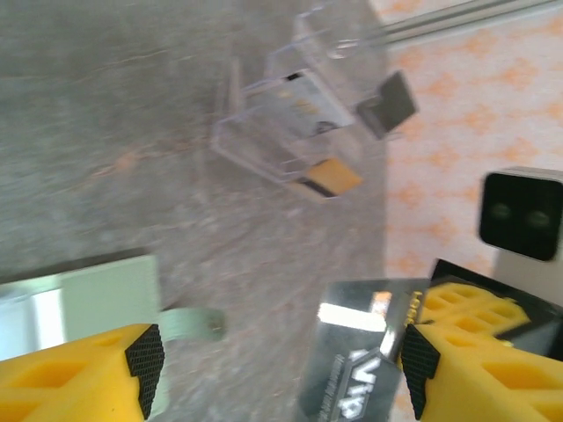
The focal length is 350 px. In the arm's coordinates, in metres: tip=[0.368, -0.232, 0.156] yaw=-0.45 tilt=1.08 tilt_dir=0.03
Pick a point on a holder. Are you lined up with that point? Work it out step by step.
Holder: at (88, 299)
Going straight down, the gripper lands at: (38, 281)
Error right in the image ≈ 0.023 m
Error up in the image ≈ -0.013 m
Image right, in the arm's axes = (cos(yaw), sin(yaw)) = (cos(-0.45), sin(-0.45)) = (0.900, -0.435)
Image up, in the arm's axes = (-sin(yaw), cos(yaw)) = (0.435, 0.900)
Move = error right × image right + error up × image up = 0.023 × (0.900, -0.435) + (-0.013) × (0.435, 0.900) = (0.015, -0.022) m
Goal = tip + move = (0.368, -0.232) + (0.015, -0.022) = (0.383, -0.254) m
Distance to move = √(0.015² + (-0.022)²) = 0.027 m
Lined up (within 0.02 m)? 0.027 ≥ 0.02, so no
